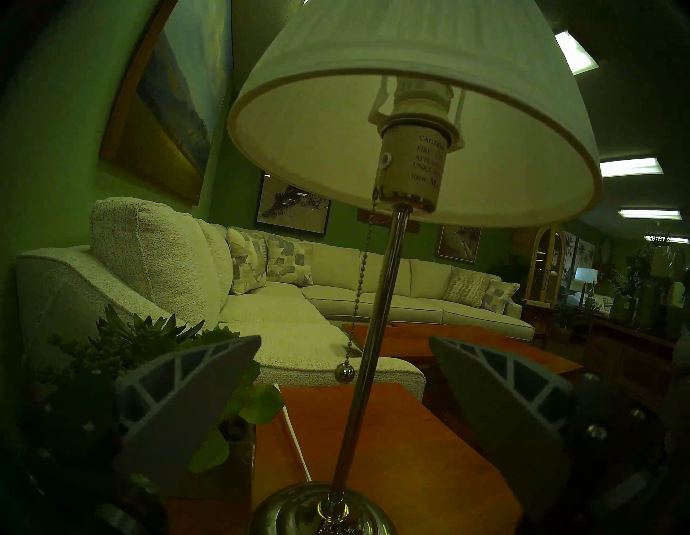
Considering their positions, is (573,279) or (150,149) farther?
(573,279)

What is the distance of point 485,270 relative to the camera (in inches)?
140.34

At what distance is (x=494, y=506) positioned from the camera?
0.265 m

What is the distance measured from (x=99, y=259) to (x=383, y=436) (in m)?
0.655

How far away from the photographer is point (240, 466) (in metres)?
0.234

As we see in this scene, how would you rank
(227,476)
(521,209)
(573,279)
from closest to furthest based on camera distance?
(521,209) < (227,476) < (573,279)

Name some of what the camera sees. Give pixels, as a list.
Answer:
- string [361, 276]

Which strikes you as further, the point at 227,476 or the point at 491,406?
the point at 227,476

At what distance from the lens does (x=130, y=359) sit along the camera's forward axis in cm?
23.4

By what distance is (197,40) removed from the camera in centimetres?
97.0

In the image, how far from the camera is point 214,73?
4.501 feet

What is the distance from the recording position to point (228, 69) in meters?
1.654

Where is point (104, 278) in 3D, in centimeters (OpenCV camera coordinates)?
(-45.7, 2.3, 43.1)

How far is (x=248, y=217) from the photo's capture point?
252.5 cm

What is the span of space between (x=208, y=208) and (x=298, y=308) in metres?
1.500

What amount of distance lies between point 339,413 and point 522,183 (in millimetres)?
445

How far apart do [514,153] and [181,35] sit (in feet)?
4.144

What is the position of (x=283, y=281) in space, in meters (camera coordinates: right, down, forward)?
(-0.509, 0.133, 2.184)
